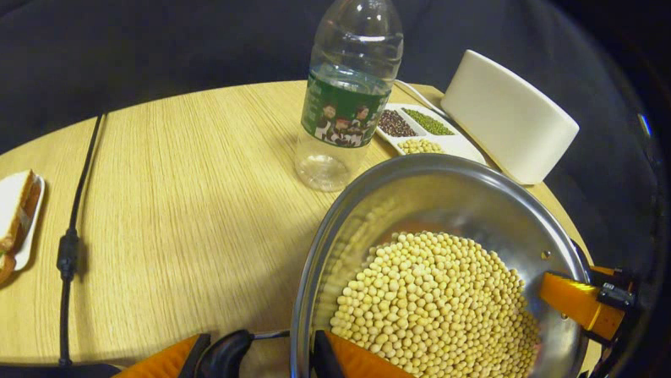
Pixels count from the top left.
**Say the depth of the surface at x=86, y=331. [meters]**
0.098 m

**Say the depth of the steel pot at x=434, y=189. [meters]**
0.199 m

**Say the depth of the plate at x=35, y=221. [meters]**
0.124 m

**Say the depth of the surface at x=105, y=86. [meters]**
0.278 m

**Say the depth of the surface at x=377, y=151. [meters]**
0.316 m

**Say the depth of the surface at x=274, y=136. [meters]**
0.301 m

